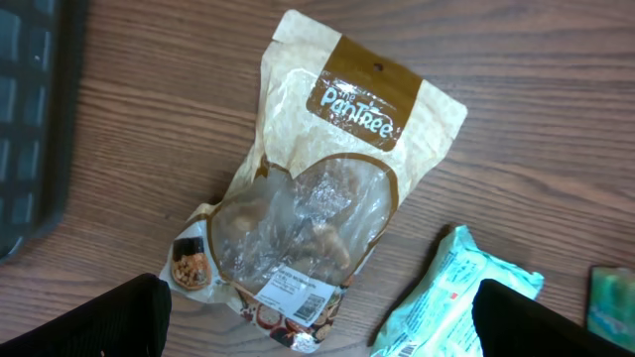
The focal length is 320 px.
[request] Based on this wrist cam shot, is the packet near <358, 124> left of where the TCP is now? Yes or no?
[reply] No
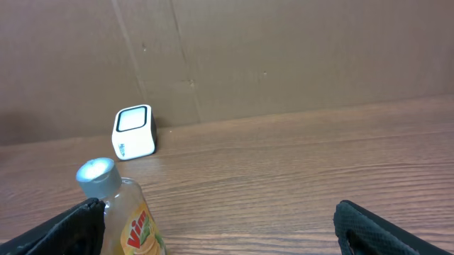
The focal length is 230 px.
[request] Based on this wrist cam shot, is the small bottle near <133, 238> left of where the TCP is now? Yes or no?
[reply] Yes
